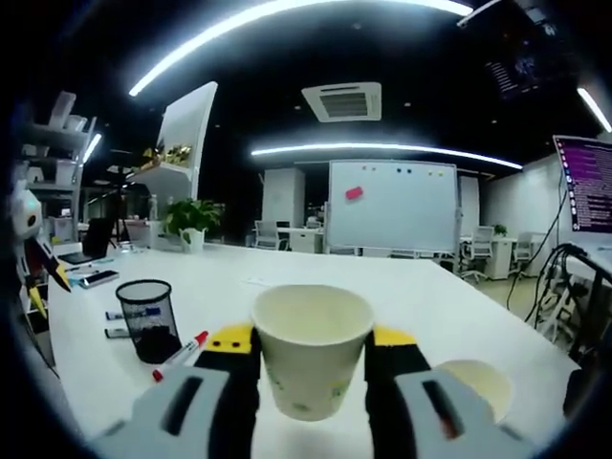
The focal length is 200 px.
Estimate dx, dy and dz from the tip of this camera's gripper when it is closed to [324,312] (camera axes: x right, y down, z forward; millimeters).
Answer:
(-5, -3, -6)

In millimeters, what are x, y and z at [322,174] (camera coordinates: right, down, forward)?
(253, -1770, 6282)

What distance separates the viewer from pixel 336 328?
0.379 feet

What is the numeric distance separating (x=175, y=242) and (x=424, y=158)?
16.761 feet

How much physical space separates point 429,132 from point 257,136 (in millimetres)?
3327

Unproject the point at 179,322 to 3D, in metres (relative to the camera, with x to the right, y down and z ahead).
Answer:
(-0.250, 0.171, 0.281)

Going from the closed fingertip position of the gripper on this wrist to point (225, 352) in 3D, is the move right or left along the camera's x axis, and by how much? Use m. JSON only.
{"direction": "left", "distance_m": 0.053}

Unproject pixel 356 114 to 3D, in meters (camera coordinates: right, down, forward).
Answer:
(0.596, -1.669, 2.527)

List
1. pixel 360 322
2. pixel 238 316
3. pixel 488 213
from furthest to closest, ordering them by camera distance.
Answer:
pixel 488 213 > pixel 238 316 > pixel 360 322

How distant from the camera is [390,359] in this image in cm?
7.1

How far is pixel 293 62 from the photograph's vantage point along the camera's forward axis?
1646 mm

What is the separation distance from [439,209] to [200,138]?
1785 millimetres

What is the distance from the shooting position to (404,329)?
1.026 ft

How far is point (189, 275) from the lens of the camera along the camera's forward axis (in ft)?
1.881

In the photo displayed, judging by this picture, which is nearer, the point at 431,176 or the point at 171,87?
the point at 431,176

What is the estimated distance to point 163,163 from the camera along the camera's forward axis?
38.43 inches

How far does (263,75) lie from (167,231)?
209.3 cm

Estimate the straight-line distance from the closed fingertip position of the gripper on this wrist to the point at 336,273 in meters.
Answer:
0.617

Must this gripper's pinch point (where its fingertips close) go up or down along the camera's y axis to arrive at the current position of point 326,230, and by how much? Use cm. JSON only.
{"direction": "up", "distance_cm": 4.9}

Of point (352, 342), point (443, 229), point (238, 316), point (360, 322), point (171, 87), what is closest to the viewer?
point (352, 342)

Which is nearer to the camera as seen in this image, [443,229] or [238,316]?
[238,316]

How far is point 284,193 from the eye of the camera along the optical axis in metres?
6.064

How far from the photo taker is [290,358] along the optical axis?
0.079m

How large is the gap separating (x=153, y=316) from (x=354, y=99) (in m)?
2.762

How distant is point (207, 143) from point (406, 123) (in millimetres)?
4046

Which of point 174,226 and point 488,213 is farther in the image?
point 488,213

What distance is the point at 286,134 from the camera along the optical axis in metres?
3.615
